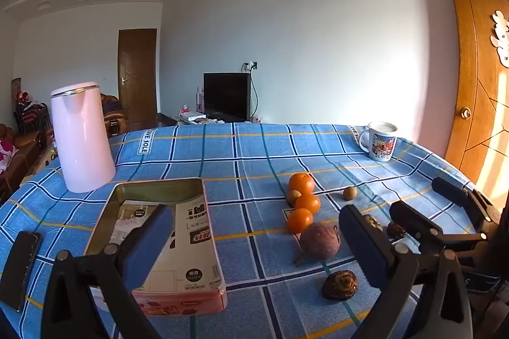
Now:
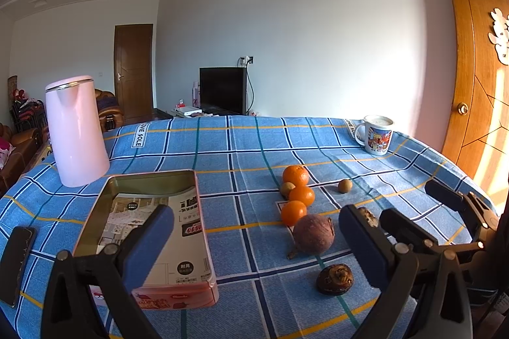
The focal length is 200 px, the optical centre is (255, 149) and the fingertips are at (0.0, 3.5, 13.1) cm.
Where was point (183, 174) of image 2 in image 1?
[190, 181]
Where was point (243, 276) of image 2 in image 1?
[251, 283]
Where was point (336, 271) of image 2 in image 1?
[341, 278]
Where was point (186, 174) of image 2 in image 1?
[194, 182]
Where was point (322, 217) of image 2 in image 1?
[328, 225]
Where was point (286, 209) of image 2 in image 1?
[293, 217]
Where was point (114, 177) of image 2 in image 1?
[121, 184]
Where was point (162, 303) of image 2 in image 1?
[172, 309]
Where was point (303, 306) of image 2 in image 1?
[310, 312]
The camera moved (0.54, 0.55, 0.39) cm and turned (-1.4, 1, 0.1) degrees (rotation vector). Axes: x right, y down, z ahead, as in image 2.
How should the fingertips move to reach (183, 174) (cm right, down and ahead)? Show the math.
Same point in image 1: (190, 181)
Lens distortion: small
Without the rotation = (190, 181) rotated by (1.4, -1, -0.1) degrees = (186, 176)
Disparity in x = 186 - 183 = 3 px, too small to triangulate
Estimated depth ≈ 29.6 cm
Right of the camera ≈ -11.2 cm
Down from the camera ≈ 3.9 cm
From the fingertips = (right, down, depth) - fingertips = (-11.2, 3.9, 29.6) - (0.0, 3.5, 13.1) = (-11.2, 0.4, 16.5) cm
Between the fingers? no
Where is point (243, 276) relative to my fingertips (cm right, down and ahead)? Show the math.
Same point in image 1: (251, 283)
Lens distortion: too large to triangulate
Estimated depth ≈ 17.9 cm
Right of the camera ≈ -1.3 cm
Down from the camera ≈ 13.3 cm
From the fingertips = (right, down, depth) - fingertips = (-1.3, 13.3, 17.9) - (0.0, 3.5, 13.1) = (-1.3, 9.8, 4.8) cm
Between the fingers? no
